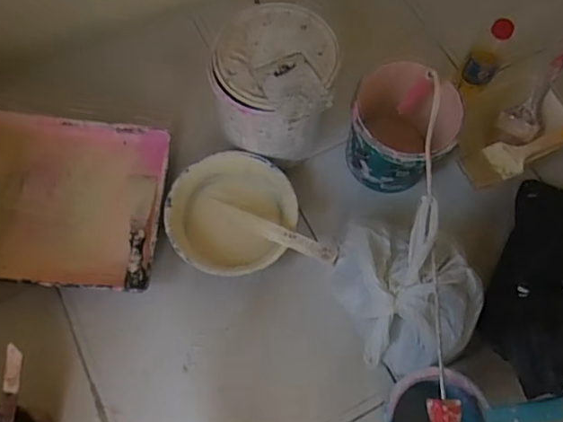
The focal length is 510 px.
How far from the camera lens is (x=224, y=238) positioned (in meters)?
0.826

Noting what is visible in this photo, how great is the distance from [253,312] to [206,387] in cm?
13.3

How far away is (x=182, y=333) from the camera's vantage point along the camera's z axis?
800 millimetres

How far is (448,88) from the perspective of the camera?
2.539 ft

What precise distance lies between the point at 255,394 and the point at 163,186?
359 millimetres

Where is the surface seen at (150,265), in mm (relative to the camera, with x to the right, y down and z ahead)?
(-201, 83, 787)

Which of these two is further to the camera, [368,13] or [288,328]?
[368,13]

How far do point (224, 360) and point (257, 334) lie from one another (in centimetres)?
6.5

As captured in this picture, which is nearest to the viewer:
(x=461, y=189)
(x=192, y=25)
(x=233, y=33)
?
(x=233, y=33)

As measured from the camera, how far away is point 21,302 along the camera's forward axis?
79.2cm

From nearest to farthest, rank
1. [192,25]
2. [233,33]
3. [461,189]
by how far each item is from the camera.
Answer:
[233,33] → [461,189] → [192,25]

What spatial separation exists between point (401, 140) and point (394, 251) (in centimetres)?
24.1

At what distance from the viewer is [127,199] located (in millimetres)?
860

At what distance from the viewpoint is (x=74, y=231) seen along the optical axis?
0.850m

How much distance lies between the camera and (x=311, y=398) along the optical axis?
0.765 m

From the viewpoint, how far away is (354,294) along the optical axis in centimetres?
76.4

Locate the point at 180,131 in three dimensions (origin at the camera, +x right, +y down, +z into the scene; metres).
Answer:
(-0.180, -0.143, 0.917)

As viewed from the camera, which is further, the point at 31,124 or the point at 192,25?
the point at 192,25

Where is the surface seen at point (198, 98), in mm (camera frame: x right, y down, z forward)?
(-151, -206, 933)

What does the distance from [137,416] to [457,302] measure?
491 mm

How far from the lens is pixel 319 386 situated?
2.517ft

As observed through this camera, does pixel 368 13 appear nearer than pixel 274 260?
No

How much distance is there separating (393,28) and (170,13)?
46.8 cm
